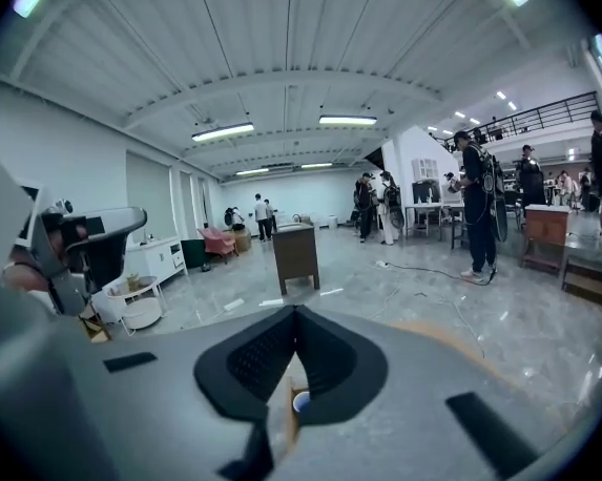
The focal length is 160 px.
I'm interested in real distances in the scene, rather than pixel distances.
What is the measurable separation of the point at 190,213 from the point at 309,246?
4.157m

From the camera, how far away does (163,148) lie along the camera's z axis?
2.336 m

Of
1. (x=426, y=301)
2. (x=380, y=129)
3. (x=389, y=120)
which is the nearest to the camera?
(x=426, y=301)

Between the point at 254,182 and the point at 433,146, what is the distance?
628.7 cm

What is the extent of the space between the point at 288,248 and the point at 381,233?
11.148 ft

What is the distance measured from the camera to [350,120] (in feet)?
7.948

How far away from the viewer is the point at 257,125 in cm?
277.4

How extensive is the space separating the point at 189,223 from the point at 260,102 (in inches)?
146.06

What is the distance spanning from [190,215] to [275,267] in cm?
328.2

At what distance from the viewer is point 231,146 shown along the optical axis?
126.50 inches

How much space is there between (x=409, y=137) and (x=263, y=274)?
543.1 centimetres

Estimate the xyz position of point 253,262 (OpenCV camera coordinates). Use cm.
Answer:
(-100.0, 46.6, 325.5)

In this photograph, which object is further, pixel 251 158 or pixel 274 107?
pixel 251 158

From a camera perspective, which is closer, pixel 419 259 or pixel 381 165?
pixel 419 259

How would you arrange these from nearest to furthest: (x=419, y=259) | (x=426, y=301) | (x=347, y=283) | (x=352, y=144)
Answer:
(x=426, y=301), (x=347, y=283), (x=419, y=259), (x=352, y=144)

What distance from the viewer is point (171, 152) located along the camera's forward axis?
263.9 centimetres

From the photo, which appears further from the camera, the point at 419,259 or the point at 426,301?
the point at 419,259

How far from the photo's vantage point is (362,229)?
3889 mm

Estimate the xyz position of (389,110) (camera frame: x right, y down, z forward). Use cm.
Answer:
(162.7, -230.3, 208.9)

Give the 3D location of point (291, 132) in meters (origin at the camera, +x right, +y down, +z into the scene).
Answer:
(-0.219, -2.604, 3.304)

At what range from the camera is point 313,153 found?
4.848 meters

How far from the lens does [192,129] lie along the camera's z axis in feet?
7.538

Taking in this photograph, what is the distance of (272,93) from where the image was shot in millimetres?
1872
